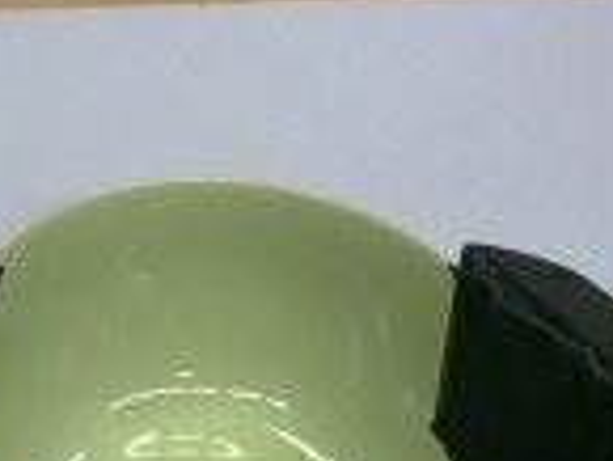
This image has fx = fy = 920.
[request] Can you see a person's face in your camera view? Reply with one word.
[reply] No
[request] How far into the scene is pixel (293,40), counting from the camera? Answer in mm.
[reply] The camera sees pixel (293,40) at a depth of 439 mm.
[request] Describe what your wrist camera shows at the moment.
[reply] A shiny light green bowl fills much of the lower part of the view, with bright reflections on its inside. It is in front of a plain, pale bluish-white surface, with a thin tan strip along the top edge. A dark gripper finger shows at the right, and a tiny bit of something dark is at the left edge.
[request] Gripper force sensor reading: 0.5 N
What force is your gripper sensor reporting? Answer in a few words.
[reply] 0.5 N
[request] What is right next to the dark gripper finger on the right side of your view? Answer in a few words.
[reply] The light green bowl
